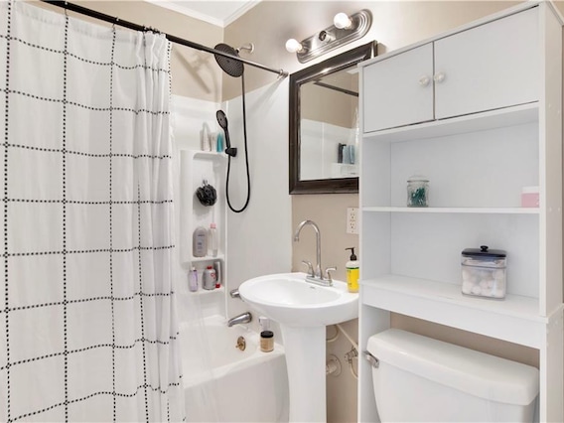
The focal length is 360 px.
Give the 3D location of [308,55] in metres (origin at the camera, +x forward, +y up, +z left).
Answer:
(1.92, 0.83, -0.14)

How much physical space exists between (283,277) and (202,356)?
1.81 ft

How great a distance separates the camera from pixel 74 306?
45.6 inches

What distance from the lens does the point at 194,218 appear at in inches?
97.6

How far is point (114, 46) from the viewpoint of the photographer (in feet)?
4.06

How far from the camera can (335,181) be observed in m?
1.78

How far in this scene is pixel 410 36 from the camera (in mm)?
1494

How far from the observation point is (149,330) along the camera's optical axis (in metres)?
1.27

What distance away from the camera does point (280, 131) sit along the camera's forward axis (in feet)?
6.99

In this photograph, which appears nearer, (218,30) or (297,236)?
(297,236)

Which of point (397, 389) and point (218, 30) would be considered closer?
point (397, 389)

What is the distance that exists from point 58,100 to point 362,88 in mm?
1045

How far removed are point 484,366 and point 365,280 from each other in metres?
0.46

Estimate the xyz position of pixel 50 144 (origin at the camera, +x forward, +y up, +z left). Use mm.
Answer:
(1111, 206, 714)

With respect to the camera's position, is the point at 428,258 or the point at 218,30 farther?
the point at 218,30

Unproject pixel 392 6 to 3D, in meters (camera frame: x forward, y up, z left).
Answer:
(1.56, 0.88, -0.48)

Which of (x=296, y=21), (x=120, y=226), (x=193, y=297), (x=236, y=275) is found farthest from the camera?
(x=236, y=275)

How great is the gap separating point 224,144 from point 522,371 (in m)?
2.04

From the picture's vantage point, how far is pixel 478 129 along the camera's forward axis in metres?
1.24

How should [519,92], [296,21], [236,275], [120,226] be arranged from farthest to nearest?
1. [236,275]
2. [296,21]
3. [120,226]
4. [519,92]

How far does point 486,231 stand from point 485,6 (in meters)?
0.79

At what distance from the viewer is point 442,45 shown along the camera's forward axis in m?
1.16

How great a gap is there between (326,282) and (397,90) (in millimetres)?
929
